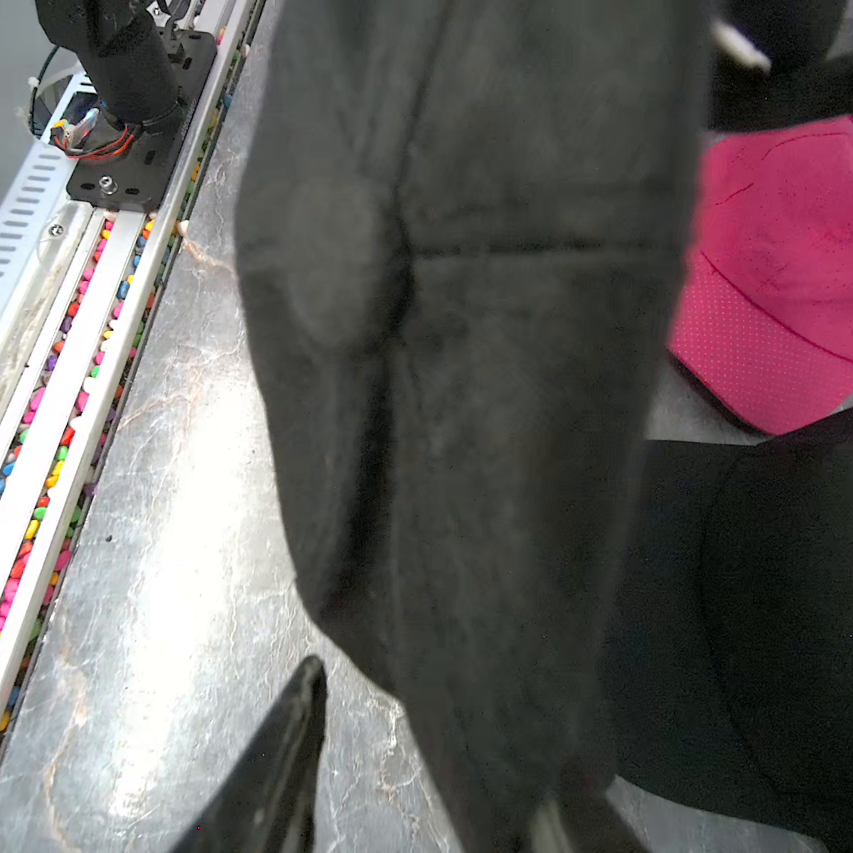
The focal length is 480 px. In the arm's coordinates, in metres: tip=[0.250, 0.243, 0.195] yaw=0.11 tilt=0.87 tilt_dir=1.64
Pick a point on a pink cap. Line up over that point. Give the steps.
Pink cap: at (819, 286)
Spot straight below the gripper: (388, 655)
Offset right in the picture ≈ 0.281 m
Offset up in the picture ≈ 0.209 m
Picture right, in the arm's axes = (cos(yaw), sin(yaw)) = (cos(0.11), sin(0.11)) = (0.994, 0.110)
Picture up, in the arm's axes = (-sin(yaw), cos(yaw)) = (-0.110, 0.994)
Move = offset right · picture right + offset up · picture up = 0.281 · (0.994, 0.110) + 0.209 · (-0.110, 0.994) = (0.256, 0.239) m
New position = tip + move = (0.250, 0.243) + (0.256, 0.239) = (0.506, 0.482) m
Distance to move = √(0.256² + 0.239²) = 0.350 m
Lined up already (within 0.02 m)? 0.350 ≥ 0.02, so no
